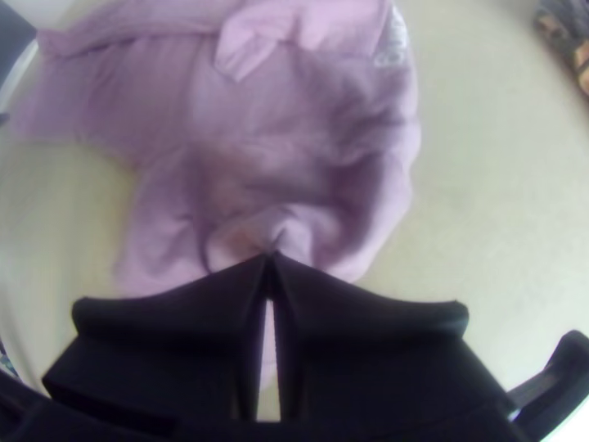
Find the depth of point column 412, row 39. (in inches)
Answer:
Point column 412, row 39 lies at roughly 6.1 inches from the camera.
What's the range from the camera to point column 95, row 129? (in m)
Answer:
The estimated depth of point column 95, row 129 from the camera is 0.210 meters.
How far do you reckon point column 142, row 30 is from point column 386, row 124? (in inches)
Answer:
distance from point column 142, row 30 to point column 386, row 124 is roughly 10.4 inches
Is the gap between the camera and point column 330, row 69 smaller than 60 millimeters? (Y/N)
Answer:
N.
